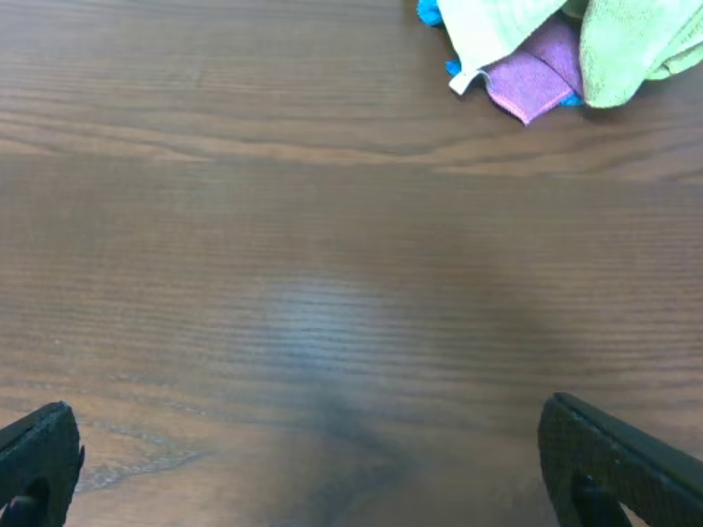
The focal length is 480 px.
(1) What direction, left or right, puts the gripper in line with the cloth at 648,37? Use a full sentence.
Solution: Measured against the claw, the cloth at 648,37 lies right.
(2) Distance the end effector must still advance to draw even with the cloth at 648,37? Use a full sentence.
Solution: The cloth at 648,37 lies ahead of the gripper tips, along the gripper axis, by 24.3 centimeters.
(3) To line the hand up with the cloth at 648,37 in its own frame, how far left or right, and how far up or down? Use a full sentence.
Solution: To line the gripper up with the cloth at 648,37 in its own frame, it should move 20.9 centimeters to the right and 7.6 centimeters up.
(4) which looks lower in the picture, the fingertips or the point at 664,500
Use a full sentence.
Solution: The point at 664,500 is lower in the picture.
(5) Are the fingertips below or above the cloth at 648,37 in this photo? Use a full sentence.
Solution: In the photo, the fingertips are below the cloth at 648,37.
